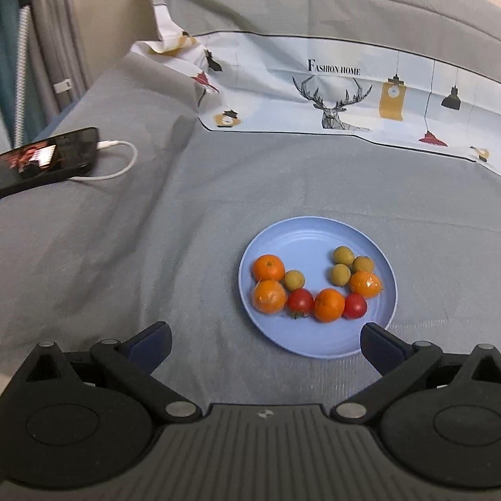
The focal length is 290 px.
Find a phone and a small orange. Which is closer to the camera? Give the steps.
Phone: at (58, 158), depth ≈ 23.1 cm
Small orange: at (329, 301), depth ≈ 30.7 cm
Comparison: 23.1 < 30.7
Closer: phone
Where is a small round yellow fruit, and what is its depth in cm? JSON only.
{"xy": [294, 278], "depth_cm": 33.1}
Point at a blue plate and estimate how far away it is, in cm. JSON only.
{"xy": [305, 242], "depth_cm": 38.2}
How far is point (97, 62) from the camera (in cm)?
67.4
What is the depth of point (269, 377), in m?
0.29
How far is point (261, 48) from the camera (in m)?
0.51
